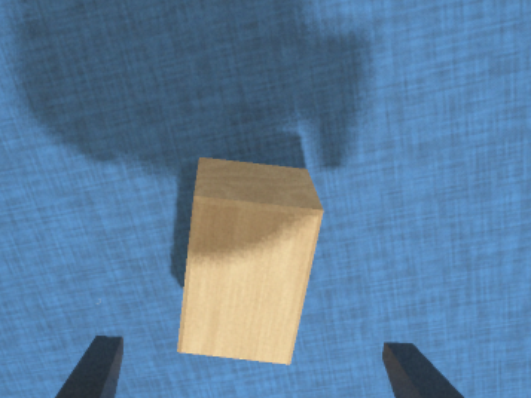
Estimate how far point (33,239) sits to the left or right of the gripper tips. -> It comes to 3.1 in left.
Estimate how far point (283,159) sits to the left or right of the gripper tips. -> It comes to 0.6 in right.
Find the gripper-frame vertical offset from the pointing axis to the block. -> 0.2 in up in the tool frame.
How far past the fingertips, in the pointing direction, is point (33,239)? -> Point (33,239): 2.7 in.
